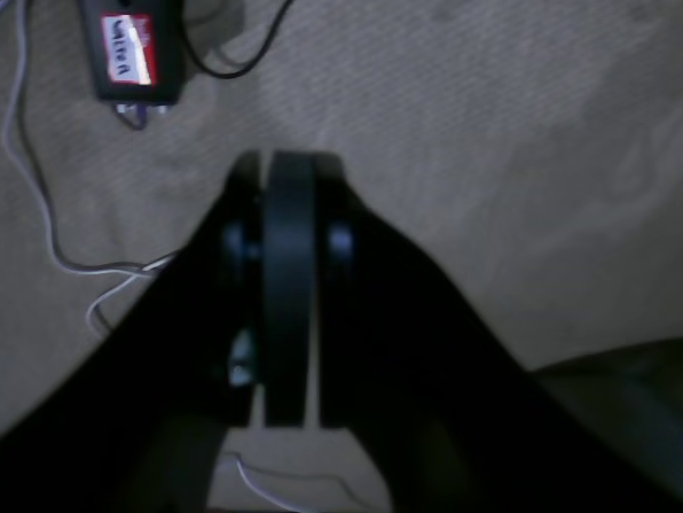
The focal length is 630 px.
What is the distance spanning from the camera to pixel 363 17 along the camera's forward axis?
0.749 metres

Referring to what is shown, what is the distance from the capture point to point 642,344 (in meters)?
1.186

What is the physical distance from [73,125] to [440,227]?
0.541m

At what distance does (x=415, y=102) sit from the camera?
2.715 feet

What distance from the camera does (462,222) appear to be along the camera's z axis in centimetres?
96.0

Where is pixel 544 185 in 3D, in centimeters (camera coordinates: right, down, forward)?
(29.3, -10.3, 93.4)

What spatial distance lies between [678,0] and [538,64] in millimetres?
173

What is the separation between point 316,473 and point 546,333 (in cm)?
60.0

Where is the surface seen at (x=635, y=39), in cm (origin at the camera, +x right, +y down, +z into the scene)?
(36.4, -26.9, 80.5)

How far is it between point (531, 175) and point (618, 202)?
0.505 ft

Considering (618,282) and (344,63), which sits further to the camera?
(618,282)

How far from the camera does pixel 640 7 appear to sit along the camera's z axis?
0.779 m

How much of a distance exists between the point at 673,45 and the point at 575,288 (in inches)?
16.22

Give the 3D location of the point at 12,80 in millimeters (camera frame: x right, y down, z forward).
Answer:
(-410, -218, 755)

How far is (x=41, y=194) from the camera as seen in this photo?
0.859 m

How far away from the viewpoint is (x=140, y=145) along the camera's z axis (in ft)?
2.712

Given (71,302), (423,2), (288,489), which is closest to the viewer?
(423,2)

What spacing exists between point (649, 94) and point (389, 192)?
14.31 inches

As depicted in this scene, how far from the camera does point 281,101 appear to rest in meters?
0.805

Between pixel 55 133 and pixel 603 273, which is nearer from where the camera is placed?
pixel 55 133

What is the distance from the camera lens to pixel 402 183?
90.6 centimetres

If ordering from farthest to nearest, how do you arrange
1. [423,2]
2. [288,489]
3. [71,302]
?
[288,489] → [71,302] → [423,2]

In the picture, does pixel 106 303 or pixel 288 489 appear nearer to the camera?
pixel 106 303
